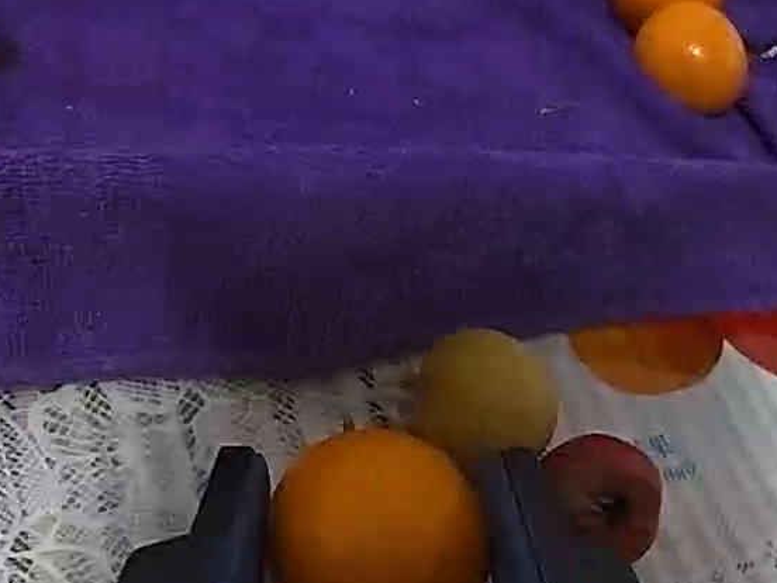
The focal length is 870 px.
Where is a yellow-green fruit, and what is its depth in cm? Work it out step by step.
Location: (486, 396)
Edge pixels: (414, 395), (556, 395)
Size in pixels = 556 - 414 = 142 px
Physical size: about 2.3 cm
Distance from the camera = focal length * physical size / size in pixels = 870 * 2.3 / 142 = 14.1 cm
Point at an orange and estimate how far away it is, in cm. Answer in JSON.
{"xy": [376, 523], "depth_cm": 10.7}
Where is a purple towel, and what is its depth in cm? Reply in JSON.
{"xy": [283, 104], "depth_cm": 19.0}
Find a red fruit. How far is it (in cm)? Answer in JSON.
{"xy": [603, 479], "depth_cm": 13.1}
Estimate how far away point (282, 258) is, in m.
0.134
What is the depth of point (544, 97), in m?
0.221
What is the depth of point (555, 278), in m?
0.162
